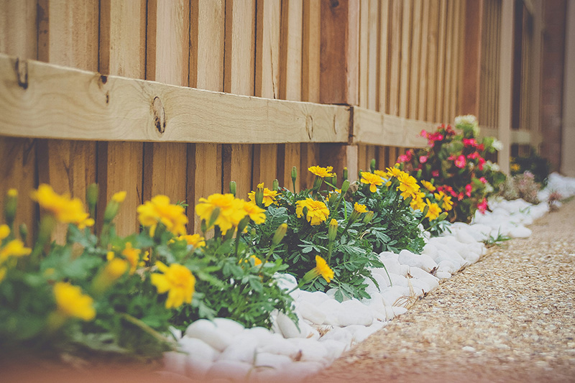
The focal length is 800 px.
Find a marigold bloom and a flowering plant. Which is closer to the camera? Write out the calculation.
Marigold bloom: at (62, 206), depth ~ 81.1 cm
Flowering plant: at (458, 166), depth ~ 194.3 cm
Comparison: 81.1 < 194.3
Closer to the camera: marigold bloom
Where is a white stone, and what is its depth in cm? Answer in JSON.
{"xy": [209, 334], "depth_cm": 93.9}
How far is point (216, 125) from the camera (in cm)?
123.7
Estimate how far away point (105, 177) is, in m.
1.12
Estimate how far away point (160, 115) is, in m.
1.13
